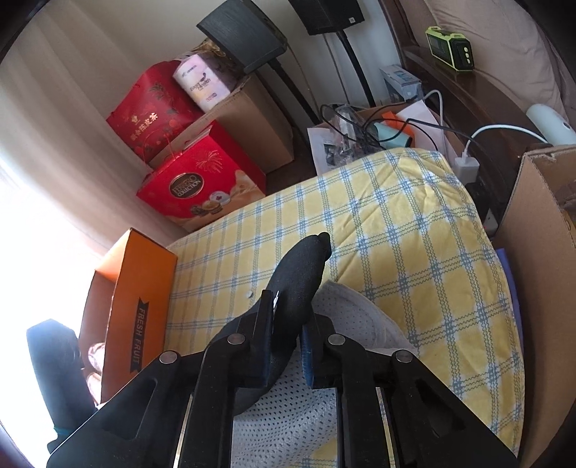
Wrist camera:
Which has the lower depth value, the point at 101,218 or the point at 419,253?
A) the point at 101,218 B) the point at 419,253
=> B
Which has the lower depth value, the point at 156,125 or the point at 306,203?
A) the point at 306,203 B) the point at 156,125
=> A
Which has the lower depth value, the point at 260,116 or the point at 463,271?
A) the point at 260,116 B) the point at 463,271
=> B
how far away is the point at 372,212 from the camera in this shot
A) 374mm B) 198mm
=> B
